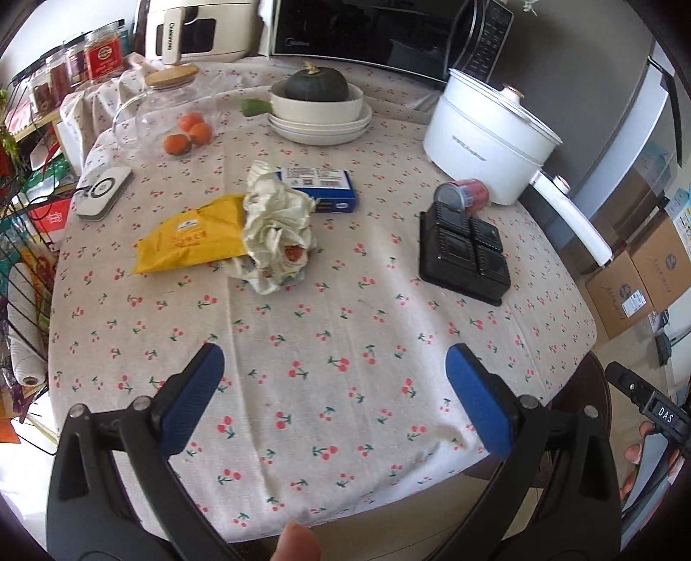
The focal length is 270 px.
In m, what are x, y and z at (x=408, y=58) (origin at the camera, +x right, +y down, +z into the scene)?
(0.140, -0.403, 0.368)

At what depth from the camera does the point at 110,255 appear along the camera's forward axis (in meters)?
0.214

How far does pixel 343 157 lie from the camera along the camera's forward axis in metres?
0.367

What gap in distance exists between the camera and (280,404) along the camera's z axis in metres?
0.184

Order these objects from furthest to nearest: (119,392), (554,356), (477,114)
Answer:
(477,114) → (554,356) → (119,392)

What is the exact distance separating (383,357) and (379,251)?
114mm

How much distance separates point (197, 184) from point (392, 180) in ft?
0.871

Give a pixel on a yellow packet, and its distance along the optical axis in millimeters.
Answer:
(190, 235), 219 millimeters

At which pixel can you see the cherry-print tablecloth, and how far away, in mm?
[328, 328], 227 mm

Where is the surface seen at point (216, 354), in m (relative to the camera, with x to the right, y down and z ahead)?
(-0.049, 0.034, 0.099)

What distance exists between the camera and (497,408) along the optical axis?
0.063m

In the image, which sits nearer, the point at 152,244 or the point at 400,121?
the point at 152,244

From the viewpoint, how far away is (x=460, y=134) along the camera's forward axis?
33.7 centimetres

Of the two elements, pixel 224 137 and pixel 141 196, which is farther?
pixel 224 137

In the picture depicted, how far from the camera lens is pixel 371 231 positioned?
294 millimetres

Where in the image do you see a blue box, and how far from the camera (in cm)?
(322,188), 29.4 cm

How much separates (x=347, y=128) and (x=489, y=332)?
12.89 inches

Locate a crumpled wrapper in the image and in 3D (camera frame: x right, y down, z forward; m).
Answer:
(277, 229), at (-0.049, -0.037, 0.225)

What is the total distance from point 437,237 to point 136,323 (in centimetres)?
30.4

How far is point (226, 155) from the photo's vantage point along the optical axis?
0.333 m

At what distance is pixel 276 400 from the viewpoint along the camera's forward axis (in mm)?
185

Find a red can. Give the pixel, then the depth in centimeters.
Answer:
(462, 196), 29.9 centimeters

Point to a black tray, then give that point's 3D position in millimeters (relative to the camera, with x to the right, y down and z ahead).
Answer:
(464, 255), at (134, -17, 249)
